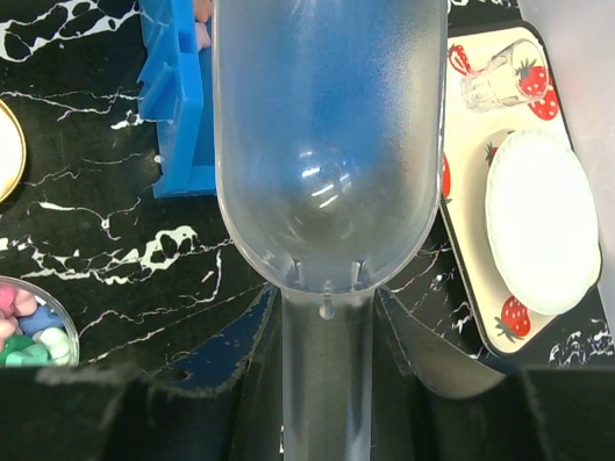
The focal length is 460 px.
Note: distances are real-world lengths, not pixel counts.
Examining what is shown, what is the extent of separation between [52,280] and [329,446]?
239 millimetres

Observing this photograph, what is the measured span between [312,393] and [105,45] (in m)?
0.30

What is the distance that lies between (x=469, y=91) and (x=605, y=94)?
0.626 feet

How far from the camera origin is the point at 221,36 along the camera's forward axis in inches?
4.69

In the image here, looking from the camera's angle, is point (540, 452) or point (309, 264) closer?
point (540, 452)

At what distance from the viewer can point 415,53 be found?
0.12 metres

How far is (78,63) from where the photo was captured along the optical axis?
310mm

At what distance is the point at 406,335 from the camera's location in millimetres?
96

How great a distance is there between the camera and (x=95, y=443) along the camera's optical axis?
3.4 cm

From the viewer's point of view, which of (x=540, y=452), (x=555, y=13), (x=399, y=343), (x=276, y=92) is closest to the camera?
(x=540, y=452)

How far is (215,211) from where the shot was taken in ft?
1.14

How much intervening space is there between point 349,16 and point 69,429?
108 mm

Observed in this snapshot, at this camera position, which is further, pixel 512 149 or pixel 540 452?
pixel 512 149

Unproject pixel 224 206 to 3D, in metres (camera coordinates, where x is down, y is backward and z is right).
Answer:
(-0.006, -0.122, -0.022)

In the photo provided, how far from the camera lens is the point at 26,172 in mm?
290

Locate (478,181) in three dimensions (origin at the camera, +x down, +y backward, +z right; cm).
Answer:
(-5.4, -49.4, 18.9)

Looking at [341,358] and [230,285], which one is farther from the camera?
[230,285]

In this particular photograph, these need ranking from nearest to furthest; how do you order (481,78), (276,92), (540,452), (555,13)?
(540,452)
(276,92)
(481,78)
(555,13)

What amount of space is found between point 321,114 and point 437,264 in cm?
37.1

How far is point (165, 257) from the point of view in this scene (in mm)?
327

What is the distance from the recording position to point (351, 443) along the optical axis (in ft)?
0.40

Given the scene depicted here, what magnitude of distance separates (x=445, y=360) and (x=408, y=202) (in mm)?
50

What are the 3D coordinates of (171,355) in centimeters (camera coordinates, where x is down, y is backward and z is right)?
(8.8, -32.2, -9.5)
